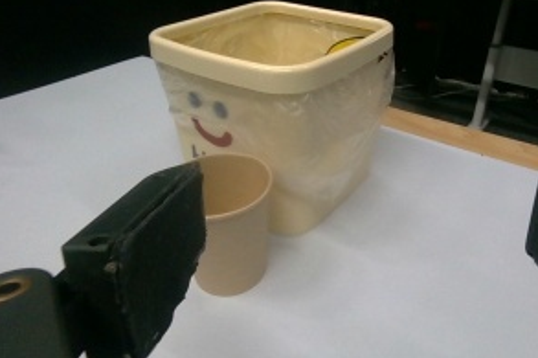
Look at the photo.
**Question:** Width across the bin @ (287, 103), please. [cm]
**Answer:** 17.2 cm.

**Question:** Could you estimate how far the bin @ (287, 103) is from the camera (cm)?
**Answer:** 25.9 cm.

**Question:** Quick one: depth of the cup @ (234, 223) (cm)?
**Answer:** 24.2 cm.

